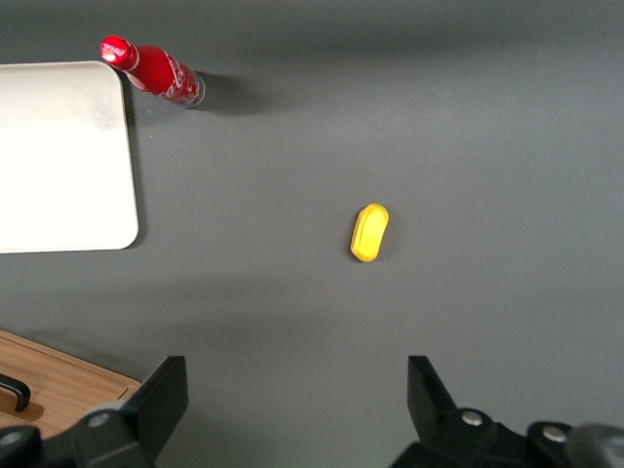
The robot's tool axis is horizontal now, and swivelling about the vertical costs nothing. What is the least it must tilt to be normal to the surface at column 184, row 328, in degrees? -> Approx. 90 degrees
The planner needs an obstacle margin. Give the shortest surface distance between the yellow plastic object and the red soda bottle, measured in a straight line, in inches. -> Approx. 10.4 inches
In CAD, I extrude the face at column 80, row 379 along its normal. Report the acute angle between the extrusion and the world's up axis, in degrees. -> Approx. 86 degrees
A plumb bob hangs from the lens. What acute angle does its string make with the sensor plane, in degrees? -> Approx. 81 degrees
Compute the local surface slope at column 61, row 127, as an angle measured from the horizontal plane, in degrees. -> Approx. 0 degrees
